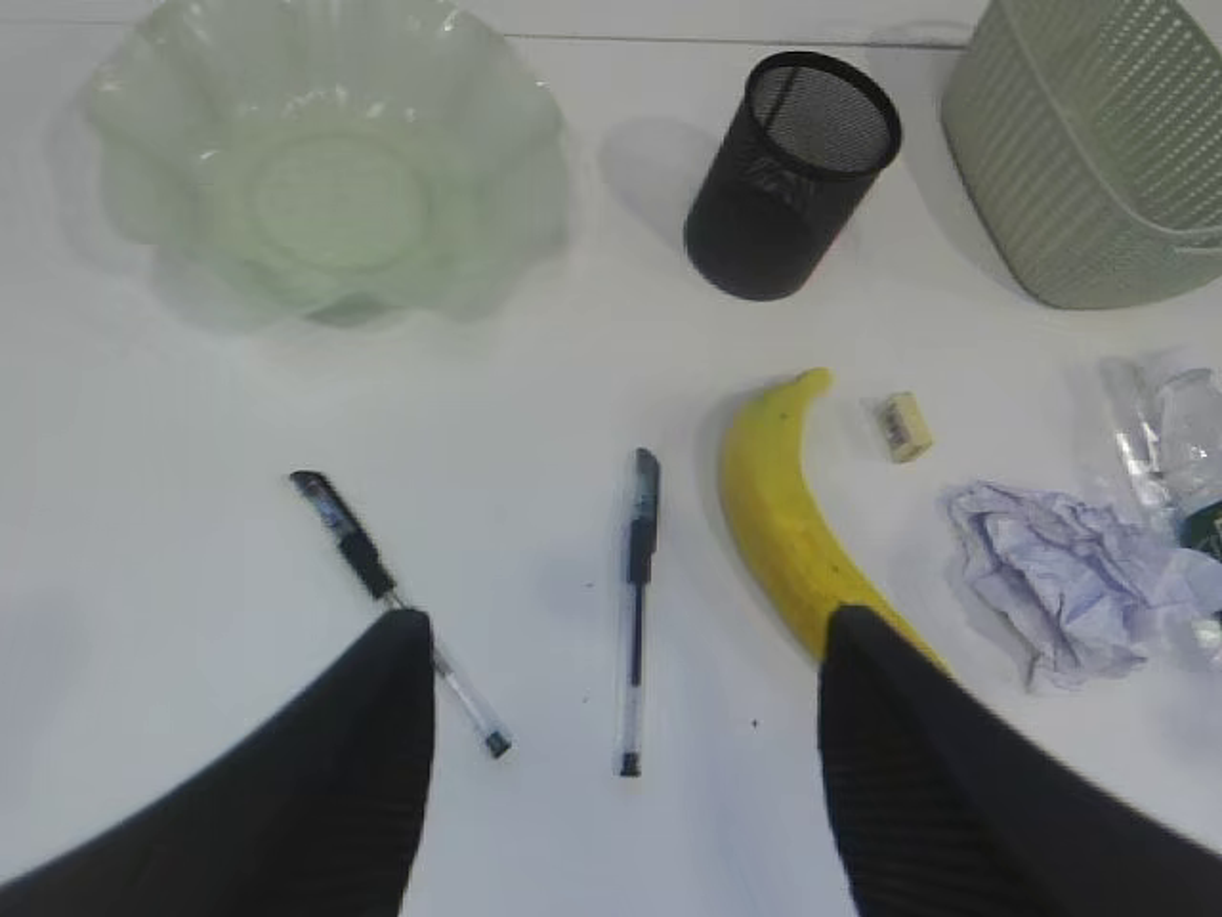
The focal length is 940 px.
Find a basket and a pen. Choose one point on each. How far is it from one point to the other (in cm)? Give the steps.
Basket: pixel (1083, 104), depth ≈ 66.4 cm
Pen: pixel (642, 535), depth ≈ 43.9 cm
Gap across the image ≈ 42.0 cm
Depth gap = 66.4 - 43.9 = 22.5 cm
Straight-line distance = √(gap across the image² + depth gap²) = √(42.0² + 22.5²) = 47.6 cm
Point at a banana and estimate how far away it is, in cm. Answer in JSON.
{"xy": [795, 554], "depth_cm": 42.0}
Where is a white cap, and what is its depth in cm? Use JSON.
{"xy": [1165, 367], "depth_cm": 58.5}
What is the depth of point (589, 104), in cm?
57.3
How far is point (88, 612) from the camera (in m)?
0.376
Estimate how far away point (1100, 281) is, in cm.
55.1
